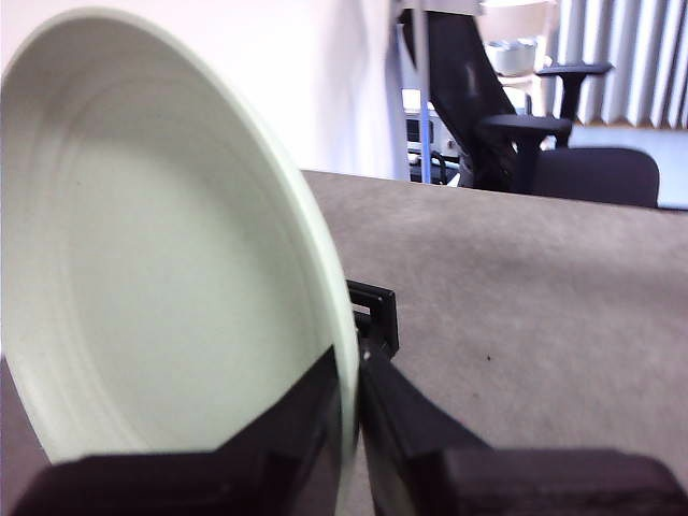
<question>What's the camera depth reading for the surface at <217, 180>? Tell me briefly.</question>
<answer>Estimated at 6.2 inches.</answer>
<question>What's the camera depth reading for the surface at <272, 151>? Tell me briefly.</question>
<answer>Estimated at 4.2 inches.</answer>
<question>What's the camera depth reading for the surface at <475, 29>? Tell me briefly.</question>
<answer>Estimated at 64.7 inches.</answer>
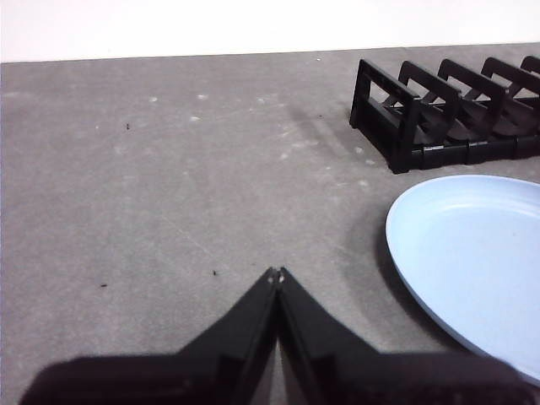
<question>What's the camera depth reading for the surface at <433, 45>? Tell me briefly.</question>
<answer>Estimated at 30.7 inches.</answer>
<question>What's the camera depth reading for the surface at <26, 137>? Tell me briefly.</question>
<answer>Estimated at 16.1 inches.</answer>
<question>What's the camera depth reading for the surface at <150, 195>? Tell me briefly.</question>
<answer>Estimated at 13.2 inches.</answer>
